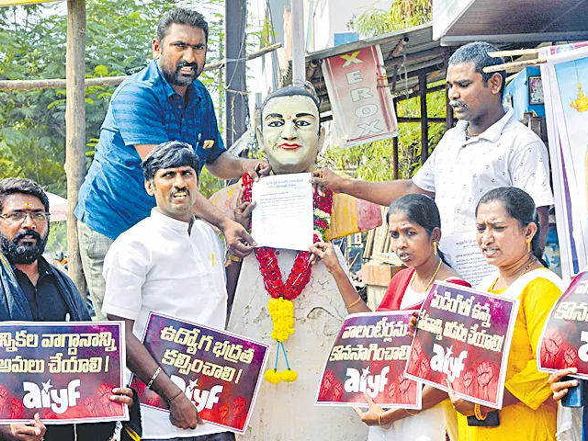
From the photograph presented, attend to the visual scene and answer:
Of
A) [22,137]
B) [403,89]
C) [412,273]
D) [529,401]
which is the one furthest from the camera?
[22,137]

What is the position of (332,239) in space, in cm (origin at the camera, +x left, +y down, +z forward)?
(-20, 10, 444)

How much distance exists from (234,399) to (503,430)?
1099 millimetres

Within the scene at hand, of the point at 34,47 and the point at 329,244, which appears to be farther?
the point at 34,47

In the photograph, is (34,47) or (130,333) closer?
(130,333)

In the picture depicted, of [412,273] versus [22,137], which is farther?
[22,137]

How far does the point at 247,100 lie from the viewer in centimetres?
866

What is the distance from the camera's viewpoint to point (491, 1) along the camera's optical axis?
17.8ft

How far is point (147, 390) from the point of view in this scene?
139 inches

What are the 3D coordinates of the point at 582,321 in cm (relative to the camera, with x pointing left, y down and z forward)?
(-100, 35, 294)

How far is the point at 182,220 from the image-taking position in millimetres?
3826

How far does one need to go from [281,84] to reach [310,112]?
4812mm

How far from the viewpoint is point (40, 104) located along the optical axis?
46.2 feet

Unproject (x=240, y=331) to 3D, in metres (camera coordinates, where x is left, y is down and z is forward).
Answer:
(0.27, 0.56, 4.23)

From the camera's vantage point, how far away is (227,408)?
11.6 ft

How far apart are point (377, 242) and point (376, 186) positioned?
5686 millimetres

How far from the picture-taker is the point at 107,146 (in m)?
4.37

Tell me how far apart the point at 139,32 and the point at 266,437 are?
9179 millimetres

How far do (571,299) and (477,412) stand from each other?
0.60 m

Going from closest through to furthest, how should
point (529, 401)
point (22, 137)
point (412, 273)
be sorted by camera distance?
point (529, 401), point (412, 273), point (22, 137)

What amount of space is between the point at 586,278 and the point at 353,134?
5.32 meters

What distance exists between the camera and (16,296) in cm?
340

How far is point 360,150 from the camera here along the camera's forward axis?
14590 millimetres
